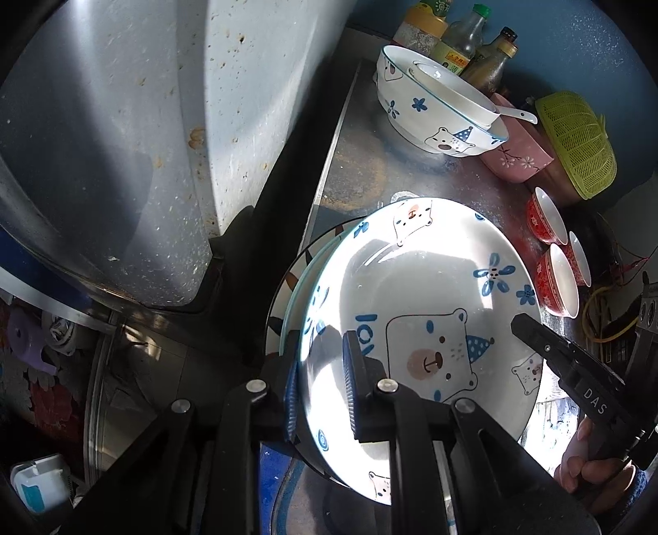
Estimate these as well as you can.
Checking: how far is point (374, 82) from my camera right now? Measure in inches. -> 13.1 inches.
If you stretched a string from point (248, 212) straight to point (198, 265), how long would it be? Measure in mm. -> 103 millimetres.
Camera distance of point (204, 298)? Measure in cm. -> 16.9 centimetres.
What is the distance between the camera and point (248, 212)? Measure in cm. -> 21.9 centimetres.
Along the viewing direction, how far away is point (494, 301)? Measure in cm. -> 16.5 centimetres.
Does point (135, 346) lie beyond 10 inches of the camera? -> Yes.
